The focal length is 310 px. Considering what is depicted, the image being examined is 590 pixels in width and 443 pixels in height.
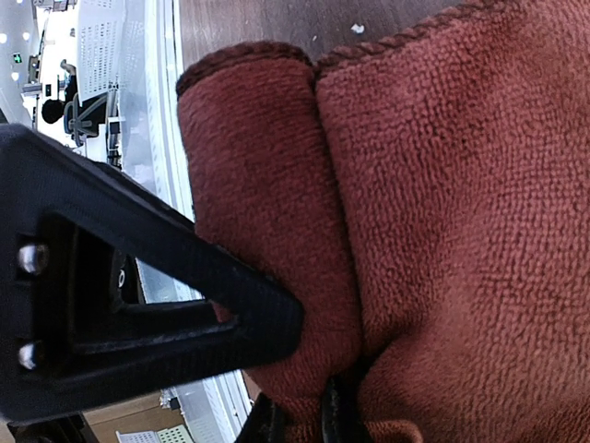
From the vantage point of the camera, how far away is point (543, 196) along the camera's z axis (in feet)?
0.142

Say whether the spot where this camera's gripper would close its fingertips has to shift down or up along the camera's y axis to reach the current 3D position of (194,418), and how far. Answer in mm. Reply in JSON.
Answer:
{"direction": "down", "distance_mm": 304}

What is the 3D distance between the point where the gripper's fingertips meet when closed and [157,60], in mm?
311

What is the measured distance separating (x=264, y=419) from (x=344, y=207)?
55 millimetres

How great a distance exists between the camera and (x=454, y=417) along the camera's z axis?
0.184ft

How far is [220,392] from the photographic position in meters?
0.260

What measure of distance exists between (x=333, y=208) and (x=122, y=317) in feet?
0.274

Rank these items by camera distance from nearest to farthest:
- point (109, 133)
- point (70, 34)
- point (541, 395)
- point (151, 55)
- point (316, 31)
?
point (541, 395) → point (316, 31) → point (151, 55) → point (109, 133) → point (70, 34)

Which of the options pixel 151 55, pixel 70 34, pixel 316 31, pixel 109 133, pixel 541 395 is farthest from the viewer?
pixel 70 34

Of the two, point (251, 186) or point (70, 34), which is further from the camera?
point (70, 34)

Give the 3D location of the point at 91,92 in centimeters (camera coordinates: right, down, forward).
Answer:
(-51.2, -31.2, 60.8)

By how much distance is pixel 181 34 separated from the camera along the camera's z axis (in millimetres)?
203

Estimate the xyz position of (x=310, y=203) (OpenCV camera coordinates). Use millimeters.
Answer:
(2, -3, 65)

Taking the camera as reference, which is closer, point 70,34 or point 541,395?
point 541,395

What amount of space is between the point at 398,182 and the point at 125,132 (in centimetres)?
59.9

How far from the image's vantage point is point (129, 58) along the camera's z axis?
437 millimetres

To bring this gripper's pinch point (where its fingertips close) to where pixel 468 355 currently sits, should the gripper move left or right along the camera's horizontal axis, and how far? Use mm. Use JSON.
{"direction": "right", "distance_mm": 33}

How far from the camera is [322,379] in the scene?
2.84 inches

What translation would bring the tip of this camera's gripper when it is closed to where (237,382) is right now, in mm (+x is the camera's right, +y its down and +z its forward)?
(-50, 72, 125)

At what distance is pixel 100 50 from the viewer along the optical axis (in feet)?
1.767

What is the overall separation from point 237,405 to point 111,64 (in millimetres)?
751

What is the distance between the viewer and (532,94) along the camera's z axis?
0.043m

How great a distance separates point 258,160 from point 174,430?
87.0 cm

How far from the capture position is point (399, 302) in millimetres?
67

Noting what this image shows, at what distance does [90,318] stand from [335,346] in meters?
0.085

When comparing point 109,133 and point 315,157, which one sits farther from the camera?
point 109,133

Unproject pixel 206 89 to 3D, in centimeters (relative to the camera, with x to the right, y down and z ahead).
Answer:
(-2.0, -2.8, 6.0)
